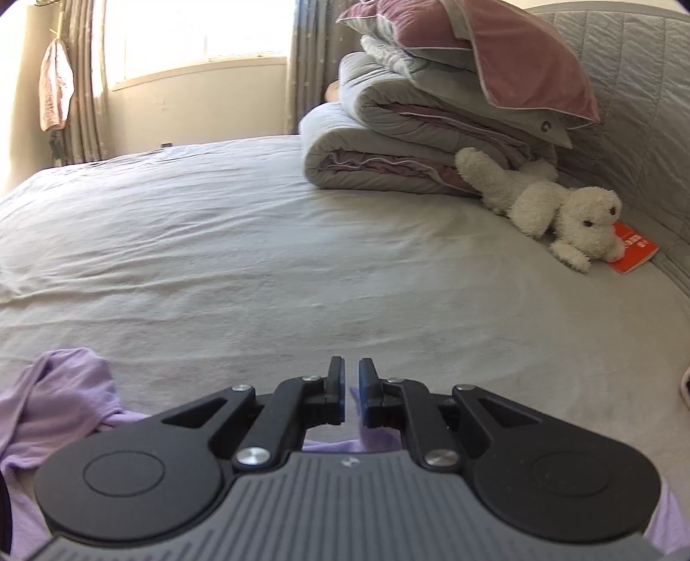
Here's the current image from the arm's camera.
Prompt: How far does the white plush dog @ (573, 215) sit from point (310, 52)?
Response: ~206.8 cm

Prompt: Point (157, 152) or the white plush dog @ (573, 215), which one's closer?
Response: the white plush dog @ (573, 215)

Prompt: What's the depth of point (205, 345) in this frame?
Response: ~25.7 cm

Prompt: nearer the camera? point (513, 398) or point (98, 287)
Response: point (513, 398)

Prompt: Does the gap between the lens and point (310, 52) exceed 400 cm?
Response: no

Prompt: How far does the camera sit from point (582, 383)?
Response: ~22.8 cm

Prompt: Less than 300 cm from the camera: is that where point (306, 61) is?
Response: yes

